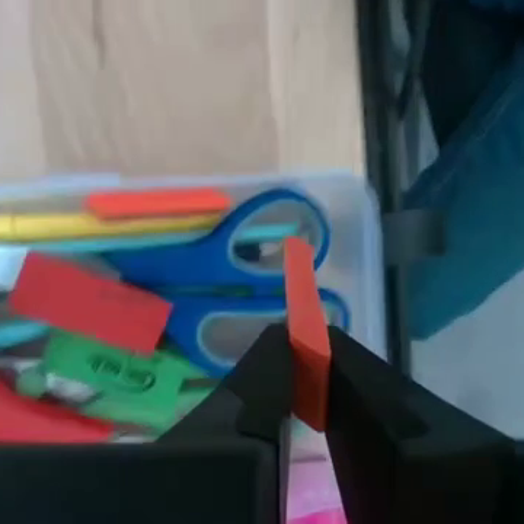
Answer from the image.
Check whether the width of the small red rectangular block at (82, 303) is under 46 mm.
yep

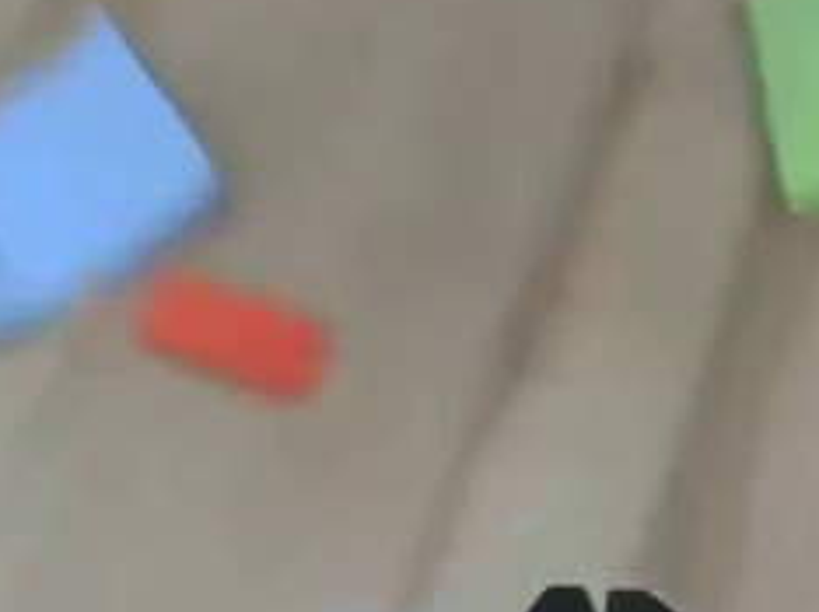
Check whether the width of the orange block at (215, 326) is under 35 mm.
yep

